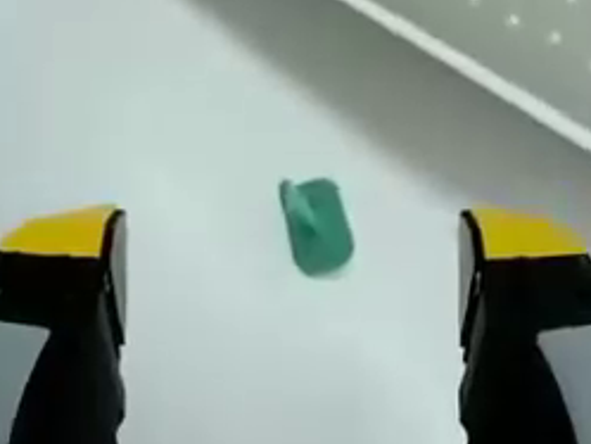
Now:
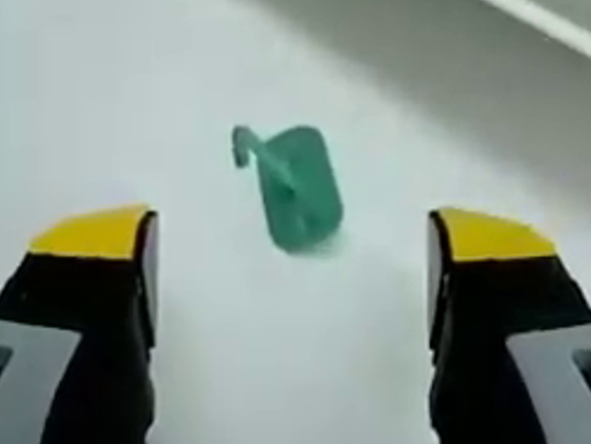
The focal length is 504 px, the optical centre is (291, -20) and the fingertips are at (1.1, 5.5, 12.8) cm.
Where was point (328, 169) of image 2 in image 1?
[342, 214]
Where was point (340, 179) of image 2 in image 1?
[351, 223]
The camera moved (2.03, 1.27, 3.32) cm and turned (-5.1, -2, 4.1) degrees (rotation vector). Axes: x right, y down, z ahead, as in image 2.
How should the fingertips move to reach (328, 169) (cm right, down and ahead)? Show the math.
Same point in image 1: (342, 214)
Lens distortion: too large to triangulate
Depth by eye ≈ 15.1 cm
Right of the camera ≈ 1.2 cm
Down from the camera ≈ 6.0 cm
Offset = (right, down, depth) − fingertips = (1.2, 6.0, 15.1) − (1.1, 5.5, 12.8) = (0.1, 0.5, 2.3) cm
Between the fingers? no
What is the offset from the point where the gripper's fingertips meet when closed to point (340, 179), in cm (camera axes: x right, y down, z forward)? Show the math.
Same point in image 1: (351, 223)
Lens distortion: too large to triangulate
Depth by eye ≈ 15.9 cm
Right of the camera ≈ 1.6 cm
Down from the camera ≈ 6.7 cm
Offset = (right, down, depth) − fingertips = (1.6, 6.7, 15.9) − (1.1, 5.5, 12.8) = (0.5, 1.2, 3.1) cm
Between the fingers? no
